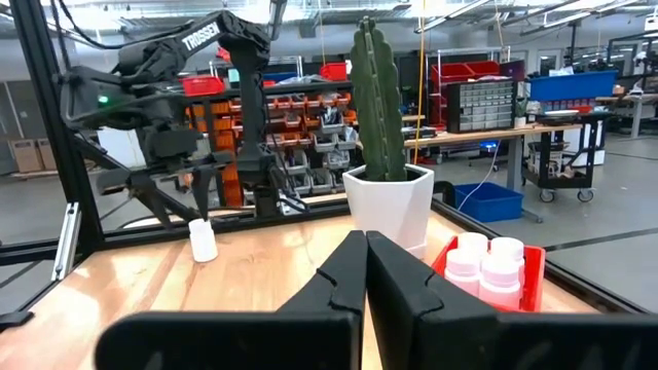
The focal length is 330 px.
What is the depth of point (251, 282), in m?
0.503
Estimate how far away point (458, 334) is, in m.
0.045
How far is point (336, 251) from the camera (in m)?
0.088
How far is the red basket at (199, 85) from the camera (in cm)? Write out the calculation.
Real size ≈ 30.8 cm
Edge pixels: (184, 87), (224, 84)
Apparent size = √((224 − 184)² + (87 − 84)²) = 40 px
Depth = focal length × real size / apparent size = 330 × 30.8 / 40 = 254.1 cm
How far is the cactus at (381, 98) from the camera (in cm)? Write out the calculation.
Real size ≈ 6.5 cm
Edge pixels: (355, 101), (399, 97)
Apparent size = √((399 − 355)² + (101 − 97)²) = 44 px
Depth = focal length × real size / apparent size = 330 × 6.5 / 44 = 48.8 cm
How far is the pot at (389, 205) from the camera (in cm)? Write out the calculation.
Real size ≈ 12.4 cm
Edge pixels: (348, 203), (429, 212)
Apparent size = √((429 − 348)² + (212 − 203)²) = 81 px
Depth = focal length × real size / apparent size = 330 × 12.4 / 81 = 50.5 cm
